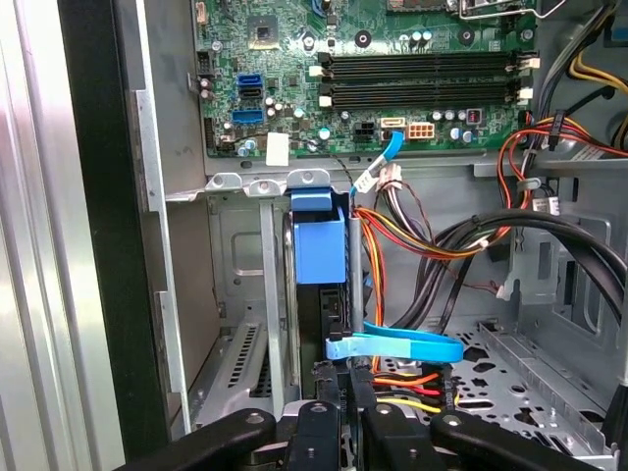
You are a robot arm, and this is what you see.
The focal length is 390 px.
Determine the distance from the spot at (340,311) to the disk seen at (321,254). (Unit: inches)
1.1 in
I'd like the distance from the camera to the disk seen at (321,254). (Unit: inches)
6.4 in
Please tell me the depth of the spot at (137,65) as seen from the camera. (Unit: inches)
5.5 in
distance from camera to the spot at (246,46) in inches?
10.9 in
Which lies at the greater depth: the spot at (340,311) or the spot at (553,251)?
the spot at (553,251)
